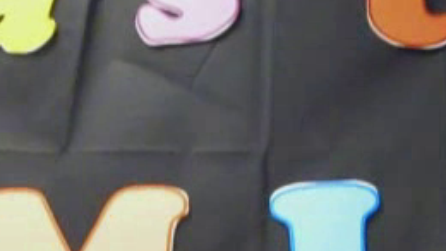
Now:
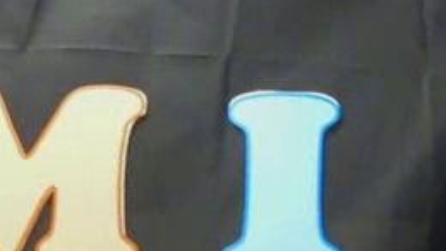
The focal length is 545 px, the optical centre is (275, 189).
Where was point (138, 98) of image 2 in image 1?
[180, 198]
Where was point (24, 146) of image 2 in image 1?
[72, 249]
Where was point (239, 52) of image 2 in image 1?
[275, 144]
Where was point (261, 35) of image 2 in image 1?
[295, 125]
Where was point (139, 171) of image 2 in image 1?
out of view
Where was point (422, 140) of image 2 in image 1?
out of view
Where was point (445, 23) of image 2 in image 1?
out of view
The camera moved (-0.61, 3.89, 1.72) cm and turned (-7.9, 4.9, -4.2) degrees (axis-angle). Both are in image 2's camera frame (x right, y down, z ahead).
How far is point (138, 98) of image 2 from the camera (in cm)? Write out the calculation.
Match in image 1: (180, 198)
Lens distortion: too large to triangulate
Estimated depth ≈ 78.0 cm
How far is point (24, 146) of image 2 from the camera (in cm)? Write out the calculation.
Match in image 1: (72, 249)
Lens distortion: too large to triangulate
Estimated depth ≈ 74.6 cm
